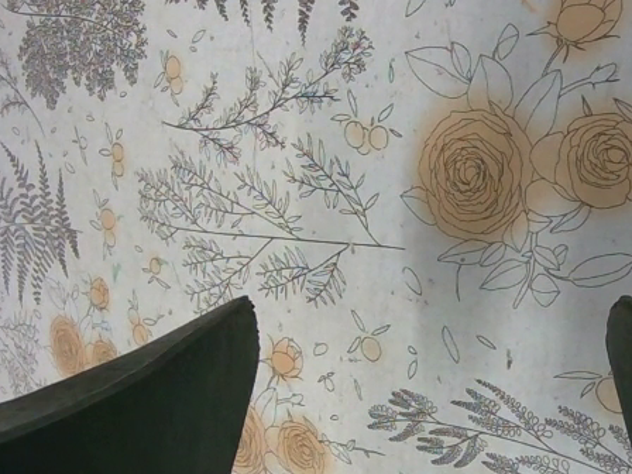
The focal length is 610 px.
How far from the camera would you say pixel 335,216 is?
about 8.8 in
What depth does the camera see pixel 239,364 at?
about 5.5 in
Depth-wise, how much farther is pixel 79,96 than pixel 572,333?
about 6.5 in
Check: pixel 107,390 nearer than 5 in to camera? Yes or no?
yes
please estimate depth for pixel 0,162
about 16.0 in
